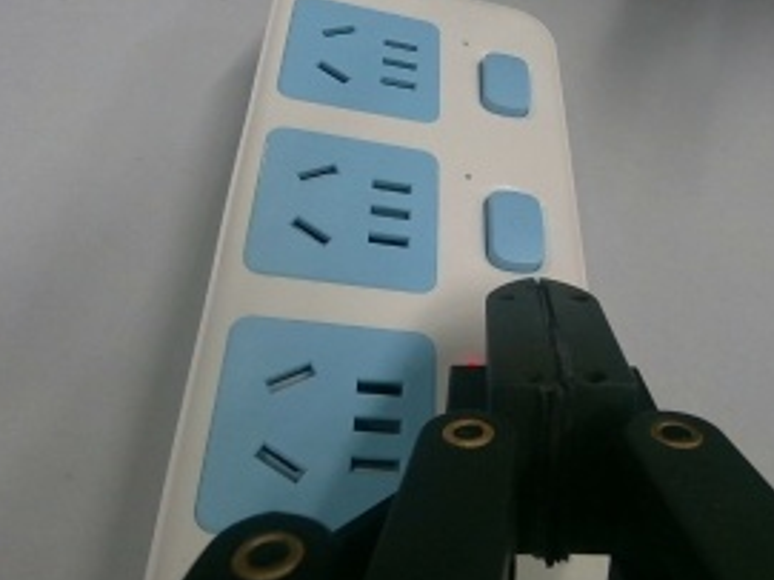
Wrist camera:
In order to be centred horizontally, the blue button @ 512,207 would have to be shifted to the left.
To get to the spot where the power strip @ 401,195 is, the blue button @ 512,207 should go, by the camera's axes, 2.2 centimetres to the left, 0.2 centimetres up and 0.5 centimetres back.
